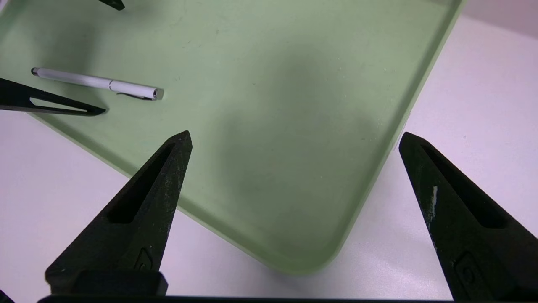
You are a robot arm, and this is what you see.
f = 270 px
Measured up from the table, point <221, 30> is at 0.0 cm.
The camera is 20.1 cm above the table.
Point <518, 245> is 12.4 cm above the table.
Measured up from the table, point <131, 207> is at 13.0 cm.
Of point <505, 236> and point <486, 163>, point <486, 163> is lower.
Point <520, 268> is 12.9 cm above the table.
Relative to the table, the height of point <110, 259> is 14.6 cm.
